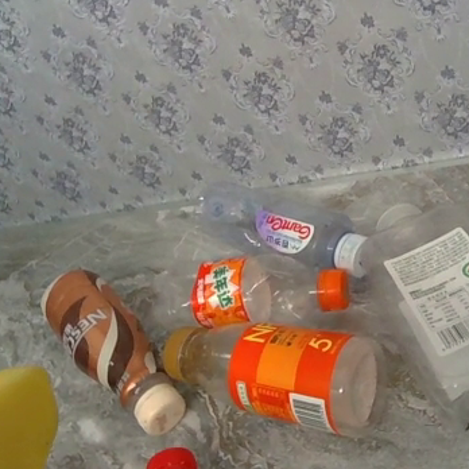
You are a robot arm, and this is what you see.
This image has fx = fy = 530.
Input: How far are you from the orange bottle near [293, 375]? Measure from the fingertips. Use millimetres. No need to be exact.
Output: approx. 227 mm
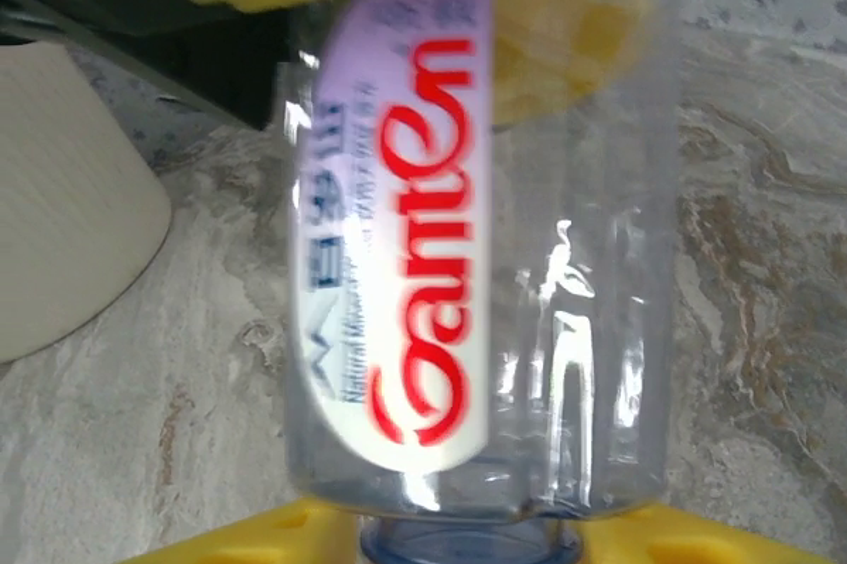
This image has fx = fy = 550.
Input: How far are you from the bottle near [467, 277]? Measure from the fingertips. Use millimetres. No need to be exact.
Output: approx. 49 mm
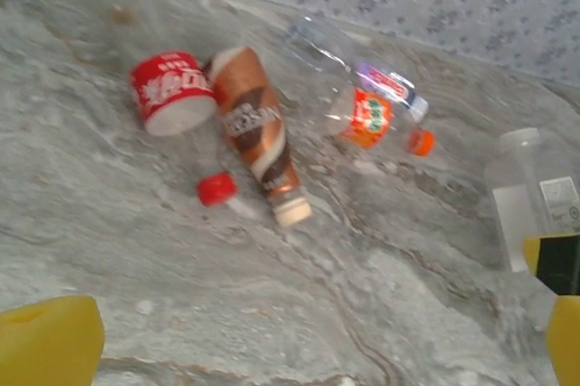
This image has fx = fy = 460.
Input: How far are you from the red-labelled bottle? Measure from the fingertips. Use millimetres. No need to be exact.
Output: approx. 307 mm
